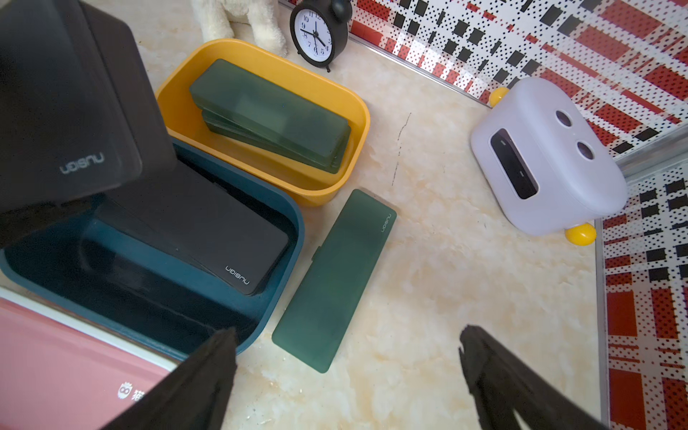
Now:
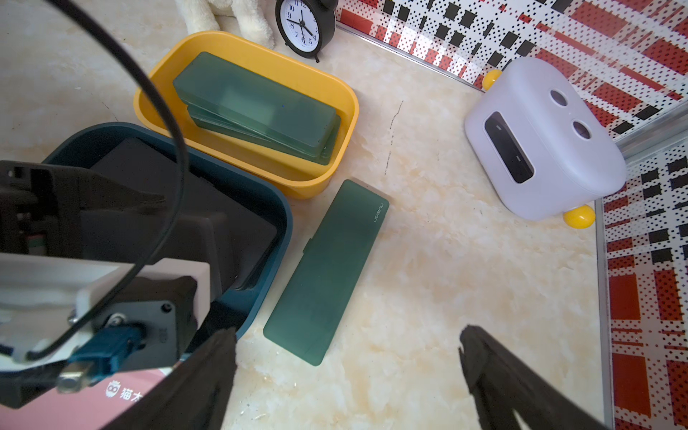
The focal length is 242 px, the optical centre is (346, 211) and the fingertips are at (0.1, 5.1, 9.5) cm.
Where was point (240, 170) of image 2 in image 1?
[254, 177]
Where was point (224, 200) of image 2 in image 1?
[236, 205]
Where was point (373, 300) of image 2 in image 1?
[378, 309]
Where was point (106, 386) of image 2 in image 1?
[118, 387]
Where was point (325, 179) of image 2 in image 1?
[336, 189]
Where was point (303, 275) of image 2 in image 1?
[311, 282]
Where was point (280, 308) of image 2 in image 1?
[289, 314]
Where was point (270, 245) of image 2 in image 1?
[281, 252]
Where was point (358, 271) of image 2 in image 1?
[365, 280]
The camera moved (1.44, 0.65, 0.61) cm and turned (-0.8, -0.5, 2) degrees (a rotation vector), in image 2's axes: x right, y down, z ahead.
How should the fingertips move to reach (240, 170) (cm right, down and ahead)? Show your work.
Same point in image 1: (254, 177)
Lens distortion: small
With the camera's turn undone = (254, 177) rotated by (0.8, 0.5, -2) degrees = (255, 177)
Disparity in x = 255 - 240 = 15 px
Pixels from centre = 255 - 346 = -91 px
Depth = (focal length × move right - pixels from centre × move ahead) / disparity = (242 × 1.44 - (-91) × 0.61) / 15 = (348.48 - (-55.51)) / 15 = 403.99 / 15 = 26.9 cm
Right of the camera ≈ -11.8 cm
Down from the camera ≈ -4.3 cm
Offset = (right, down, depth) - fingertips = (-11.8, -4.3, 26.9) - (0.1, 5.1, 9.5) = (-11.9, -9.4, 17.4) cm
Would the fingertips close on that exact spot? no
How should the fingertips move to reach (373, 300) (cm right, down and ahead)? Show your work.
Same point in image 1: (378, 309)
Lens distortion: small, but non-square pixels can throw off triangulation
Depth by eye ≈ 29.8 cm
Right of the camera ≈ 3.3 cm
Down from the camera ≈ 10.2 cm
Offset = (right, down, depth) - fingertips = (3.3, 10.2, 29.8) - (0.1, 5.1, 9.5) = (3.2, 5.1, 20.3) cm
Would the fingertips close on that exact spot? no
